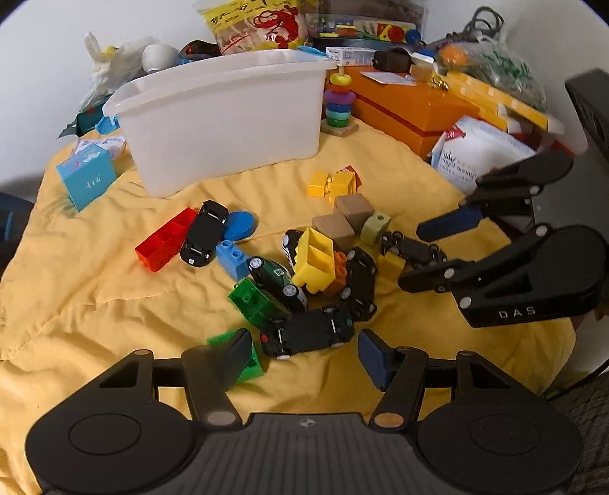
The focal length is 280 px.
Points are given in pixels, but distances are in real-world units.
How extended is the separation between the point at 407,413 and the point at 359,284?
0.506 feet

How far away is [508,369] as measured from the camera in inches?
6.69

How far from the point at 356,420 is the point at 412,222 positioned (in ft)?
0.824

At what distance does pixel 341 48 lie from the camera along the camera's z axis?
42.4 centimetres

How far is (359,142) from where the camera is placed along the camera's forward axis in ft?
1.286

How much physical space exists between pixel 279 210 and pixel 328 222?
7.2 centimetres

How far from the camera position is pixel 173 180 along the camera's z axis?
29.7cm

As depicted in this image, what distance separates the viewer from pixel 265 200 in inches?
11.83

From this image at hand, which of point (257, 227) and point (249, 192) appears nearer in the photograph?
point (257, 227)

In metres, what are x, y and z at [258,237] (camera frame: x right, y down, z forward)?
(-0.043, -0.032, 0.263)

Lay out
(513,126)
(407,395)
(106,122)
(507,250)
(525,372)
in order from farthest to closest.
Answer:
(513,126) > (106,122) > (525,372) > (507,250) > (407,395)

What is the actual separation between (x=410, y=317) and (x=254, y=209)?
186mm

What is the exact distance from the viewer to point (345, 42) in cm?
47.1

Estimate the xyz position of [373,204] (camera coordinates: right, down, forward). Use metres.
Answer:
(0.074, -0.071, 0.292)

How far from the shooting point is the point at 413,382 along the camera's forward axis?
7.4cm

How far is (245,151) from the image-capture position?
0.314m

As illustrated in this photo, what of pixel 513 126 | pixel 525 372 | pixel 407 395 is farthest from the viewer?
pixel 513 126

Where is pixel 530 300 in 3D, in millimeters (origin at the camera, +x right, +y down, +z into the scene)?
(101, 13, 97)

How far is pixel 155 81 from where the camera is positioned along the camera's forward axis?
11.93 inches

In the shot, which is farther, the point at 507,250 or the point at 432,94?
the point at 432,94

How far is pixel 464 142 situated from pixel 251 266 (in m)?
0.286

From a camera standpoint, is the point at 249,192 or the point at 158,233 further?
the point at 249,192

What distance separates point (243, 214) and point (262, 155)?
103mm
